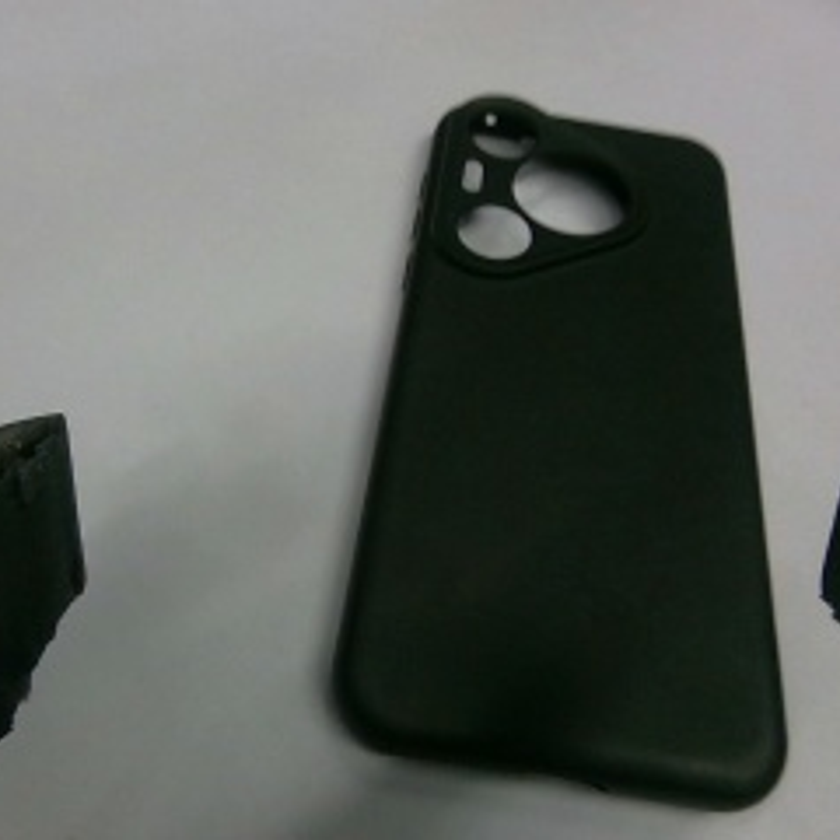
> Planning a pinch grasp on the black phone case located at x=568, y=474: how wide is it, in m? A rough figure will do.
0.08 m
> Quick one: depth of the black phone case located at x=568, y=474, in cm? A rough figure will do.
15 cm
